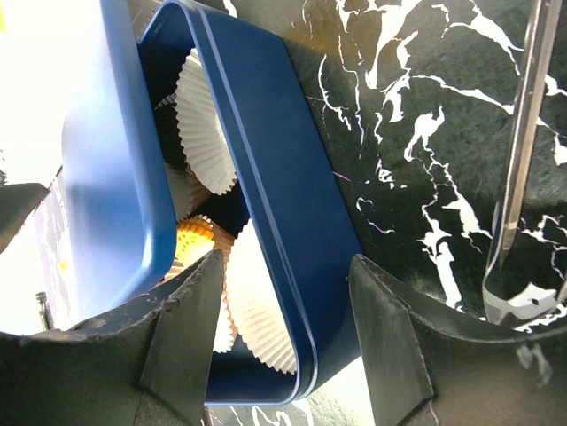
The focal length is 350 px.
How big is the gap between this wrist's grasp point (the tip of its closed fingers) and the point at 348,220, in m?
0.040

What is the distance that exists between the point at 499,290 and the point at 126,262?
0.152 metres

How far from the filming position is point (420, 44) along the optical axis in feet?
0.459

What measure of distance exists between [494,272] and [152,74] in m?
0.202

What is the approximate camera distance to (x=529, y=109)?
11.8 centimetres

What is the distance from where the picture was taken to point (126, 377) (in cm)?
6.3

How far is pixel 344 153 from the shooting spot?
169mm

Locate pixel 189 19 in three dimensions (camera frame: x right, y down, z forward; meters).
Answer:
(-0.042, -0.084, 0.147)

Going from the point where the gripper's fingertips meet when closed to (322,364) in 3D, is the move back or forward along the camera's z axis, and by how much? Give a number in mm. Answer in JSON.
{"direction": "back", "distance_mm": 21}

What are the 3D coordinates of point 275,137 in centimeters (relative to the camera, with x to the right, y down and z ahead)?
(-0.5, -3.5, 15.4)

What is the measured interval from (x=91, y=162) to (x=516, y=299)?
0.214m

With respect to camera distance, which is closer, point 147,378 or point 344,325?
point 147,378

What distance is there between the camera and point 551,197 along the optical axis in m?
0.116

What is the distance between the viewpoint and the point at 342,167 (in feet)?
0.559

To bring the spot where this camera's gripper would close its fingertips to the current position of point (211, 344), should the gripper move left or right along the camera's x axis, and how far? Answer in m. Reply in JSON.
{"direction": "left", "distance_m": 0.026}

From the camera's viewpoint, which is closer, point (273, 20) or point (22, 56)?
point (273, 20)

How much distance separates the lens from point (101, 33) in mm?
171

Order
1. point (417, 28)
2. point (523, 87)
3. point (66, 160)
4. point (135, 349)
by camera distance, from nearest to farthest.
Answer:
1. point (135, 349)
2. point (523, 87)
3. point (417, 28)
4. point (66, 160)

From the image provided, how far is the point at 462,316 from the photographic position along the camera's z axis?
0.266 feet

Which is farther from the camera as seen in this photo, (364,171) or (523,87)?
(364,171)

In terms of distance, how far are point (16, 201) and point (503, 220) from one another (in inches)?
14.39

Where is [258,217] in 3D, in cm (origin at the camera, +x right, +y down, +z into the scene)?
(-1.1, 0.0, 13.3)

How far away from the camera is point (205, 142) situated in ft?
0.680

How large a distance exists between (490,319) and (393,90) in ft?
0.329

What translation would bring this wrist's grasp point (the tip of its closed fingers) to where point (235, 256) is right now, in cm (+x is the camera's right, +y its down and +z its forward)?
(-2.7, 0.3, 4.2)

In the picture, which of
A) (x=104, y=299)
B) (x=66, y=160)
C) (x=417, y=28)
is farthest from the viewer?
(x=66, y=160)

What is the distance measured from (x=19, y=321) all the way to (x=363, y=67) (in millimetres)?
868
